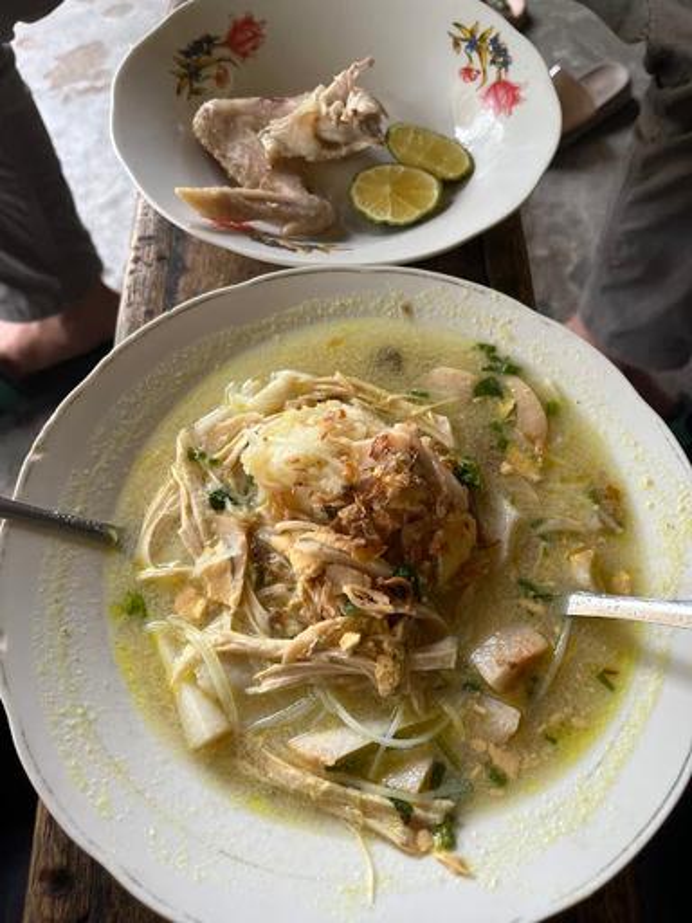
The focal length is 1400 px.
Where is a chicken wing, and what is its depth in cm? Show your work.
Position in the image: (282, 152)
Endpoints: (191, 206), (372, 98)
Size in the image = sqrt((372 - 191)^2 + (206 - 98)^2) = 211 px
True size: about 9.7 cm
Depth = focal length * true size / size in the image = 1400 * 9.7 / 211 = 64.4 cm
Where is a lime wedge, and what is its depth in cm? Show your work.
Position in the image: (395, 193)
Endpoints: (352, 193), (440, 193)
Size in the image = 440 - 352 = 88 px
True size: about 4.0 cm
Depth = focal length * true size / size in the image = 1400 * 4.0 / 88 = 63.6 cm
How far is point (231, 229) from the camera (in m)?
0.61
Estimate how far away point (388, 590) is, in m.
0.51
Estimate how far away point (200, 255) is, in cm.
62.5
